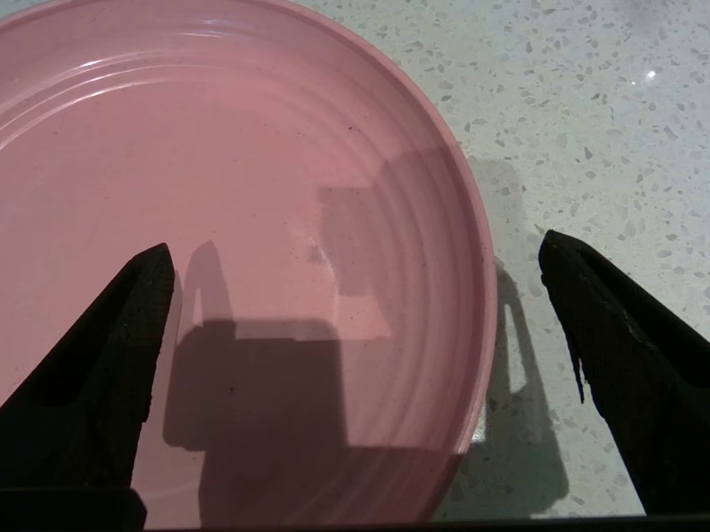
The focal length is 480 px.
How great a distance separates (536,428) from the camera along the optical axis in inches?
5.32

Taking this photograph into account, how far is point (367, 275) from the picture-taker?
0.483ft

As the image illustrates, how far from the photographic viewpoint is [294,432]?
134 millimetres

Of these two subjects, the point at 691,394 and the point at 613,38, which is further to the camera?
the point at 613,38

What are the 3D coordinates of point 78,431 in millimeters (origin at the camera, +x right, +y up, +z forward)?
(-39, -24, 65)

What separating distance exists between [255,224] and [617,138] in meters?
0.12

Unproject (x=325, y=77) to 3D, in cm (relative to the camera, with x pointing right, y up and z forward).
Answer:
(-1.0, 6.2, 16.0)

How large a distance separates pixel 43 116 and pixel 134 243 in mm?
60

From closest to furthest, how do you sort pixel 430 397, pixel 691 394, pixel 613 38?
pixel 691 394, pixel 430 397, pixel 613 38

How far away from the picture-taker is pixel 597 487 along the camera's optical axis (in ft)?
0.43

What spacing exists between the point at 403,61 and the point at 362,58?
0.102 feet

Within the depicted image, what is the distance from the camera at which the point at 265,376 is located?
0.14 meters

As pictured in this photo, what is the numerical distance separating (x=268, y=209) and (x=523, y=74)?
0.334 ft

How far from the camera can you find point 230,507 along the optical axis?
0.420ft

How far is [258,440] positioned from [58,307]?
0.07 meters

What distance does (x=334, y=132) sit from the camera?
160 millimetres

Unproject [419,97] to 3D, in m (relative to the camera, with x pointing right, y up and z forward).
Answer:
(0.019, 0.049, 0.142)

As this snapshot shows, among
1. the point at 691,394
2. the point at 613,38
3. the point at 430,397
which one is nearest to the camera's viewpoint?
the point at 691,394

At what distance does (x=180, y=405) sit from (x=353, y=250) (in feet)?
0.23

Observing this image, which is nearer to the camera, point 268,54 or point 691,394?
point 691,394

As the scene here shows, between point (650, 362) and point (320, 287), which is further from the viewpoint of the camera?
point (320, 287)

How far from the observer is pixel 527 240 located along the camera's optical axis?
0.15 m

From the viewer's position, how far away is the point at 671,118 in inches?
6.57
